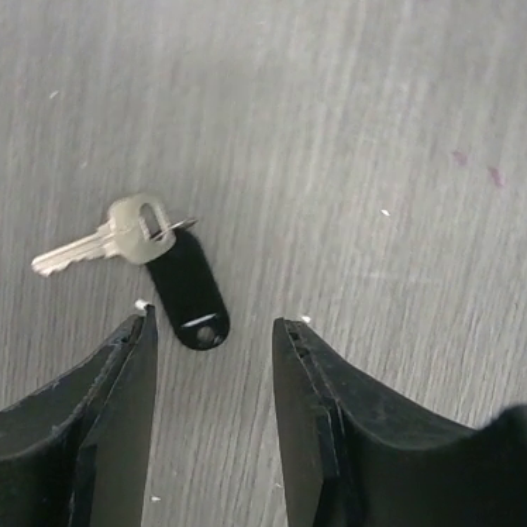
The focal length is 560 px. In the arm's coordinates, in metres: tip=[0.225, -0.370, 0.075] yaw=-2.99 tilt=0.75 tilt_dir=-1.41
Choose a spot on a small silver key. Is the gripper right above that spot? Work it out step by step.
Small silver key: pixel (130, 234)
Going straight down, the gripper lands at: (219, 292)
Error right in the picture: about -0.032 m
Error up in the picture: about 0.021 m
Picture right, in the arm's axes = (cos(yaw), sin(yaw)) = (cos(-2.99), sin(-2.99)) = (-0.989, -0.151)
Picture up, in the arm's axes = (-sin(yaw), cos(yaw)) = (0.151, -0.989)
Move = error right * picture right + error up * picture up = -0.032 * (-0.989, -0.151) + 0.021 * (0.151, -0.989) = (0.035, -0.016) m
Target = tip + move = (0.225, -0.370) + (0.035, -0.016) = (0.260, -0.386) m
Length of the move = sqrt(0.035^2 + (-0.016)^2) = 0.038 m
Lined up (within 0.02 m)? 0.038 >= 0.02, so no
